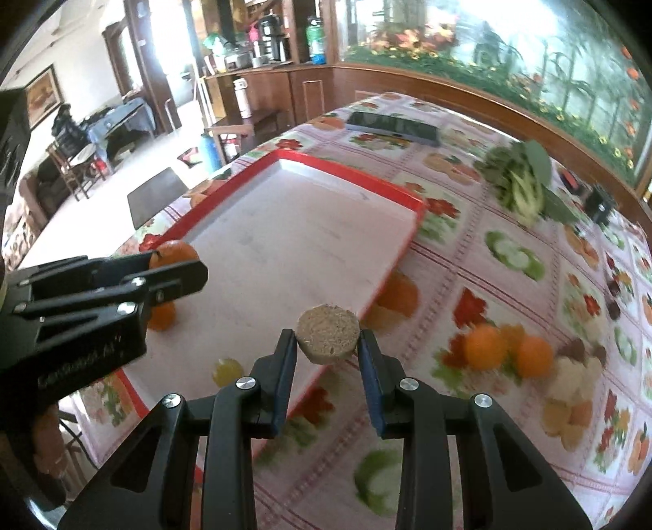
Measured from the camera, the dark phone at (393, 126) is 37 centimeters away.
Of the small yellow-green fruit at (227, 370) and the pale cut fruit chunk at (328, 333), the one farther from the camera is the small yellow-green fruit.
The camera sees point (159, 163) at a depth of 201 centimeters.
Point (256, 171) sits 28 centimeters from the camera.
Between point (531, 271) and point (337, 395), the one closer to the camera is point (337, 395).
